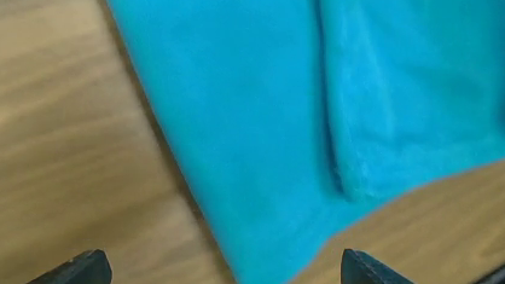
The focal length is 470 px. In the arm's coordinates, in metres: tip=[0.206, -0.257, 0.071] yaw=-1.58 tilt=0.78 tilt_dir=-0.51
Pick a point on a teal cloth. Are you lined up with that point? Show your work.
Teal cloth: at (324, 57)
Spot straight below the gripper: (168, 218)
Gap right in the image ≈ 0.071 m
Gap up in the image ≈ 0.067 m
Image right, in the arm's axes = (cos(yaw), sin(yaw)) = (cos(-1.58), sin(-1.58)) = (-0.009, -1.000)
Image up, in the arm's axes = (-sin(yaw), cos(yaw)) = (1.000, -0.009)
Move = gap right × image right + gap up × image up = 0.071 × (-0.009, -1.000) + 0.067 × (1.000, -0.009) = (0.066, -0.072) m
New position = tip + move = (0.206, -0.257) + (0.066, -0.072) = (0.272, -0.329) m
Length of the move = √(0.066² + (-0.072)²) = 0.098 m
Lined up (within 0.02 m)? 0.098 ≥ 0.02, so no
